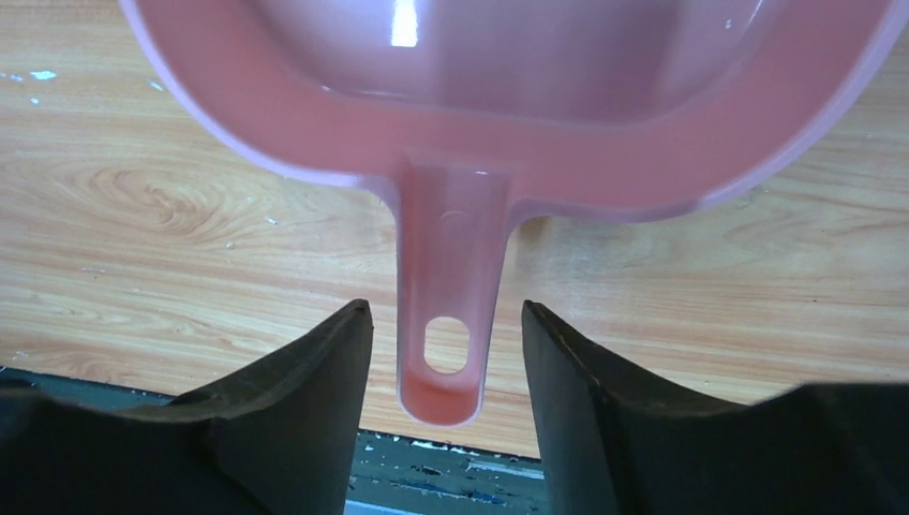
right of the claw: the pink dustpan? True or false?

true

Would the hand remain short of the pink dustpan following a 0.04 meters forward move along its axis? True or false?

false

